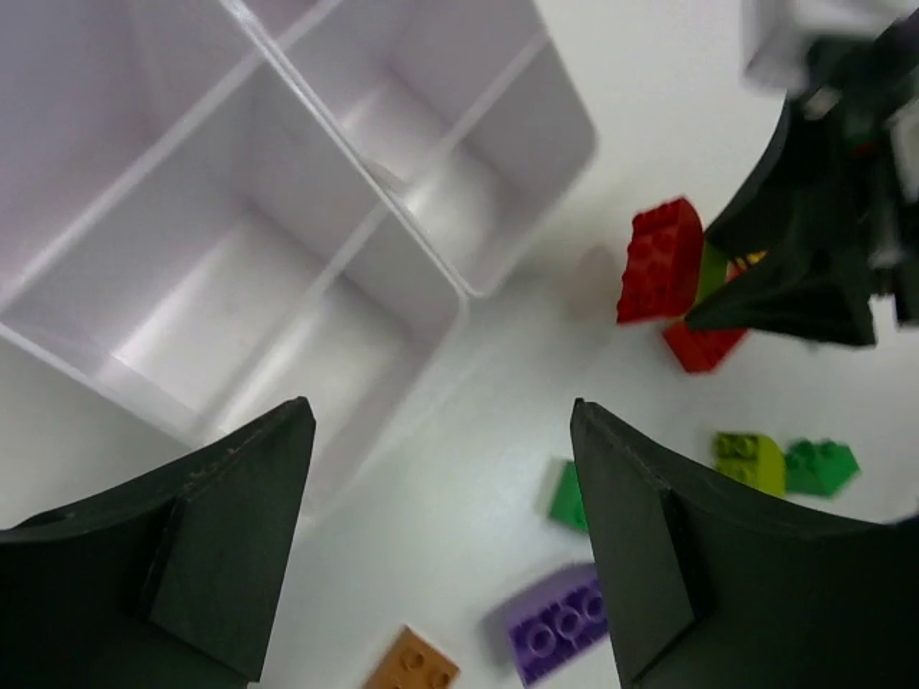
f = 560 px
If the red lego at <665, 247> is towed to the left on screen, is it being pulled toward the green brick at <822, 467>?
1) yes 2) no
2
To move the red lego at <665, 247> farther from the frame's centre, would a left or right pan of the camera help?
1) left 2) right
1
